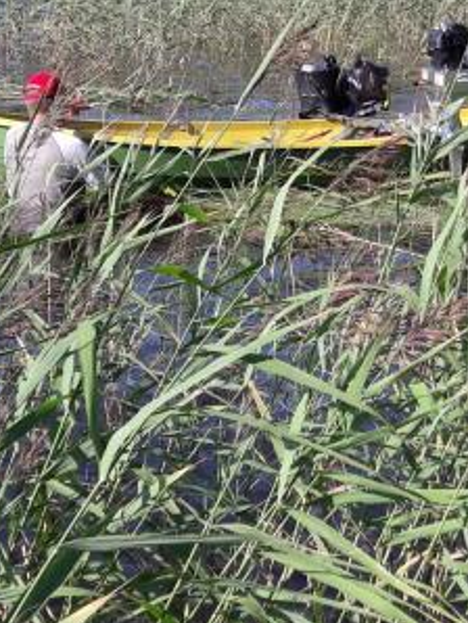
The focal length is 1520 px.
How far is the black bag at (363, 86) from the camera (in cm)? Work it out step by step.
Edges: (362, 56), (361, 116)
Real size ~ 35.2 cm
Apparent size = sqrt((362 - 361)**2 + (116 - 56)**2) = 60 px
Depth = focal length * real size / apparent size = 1520 * 35.2 / 60 = 891.7 cm
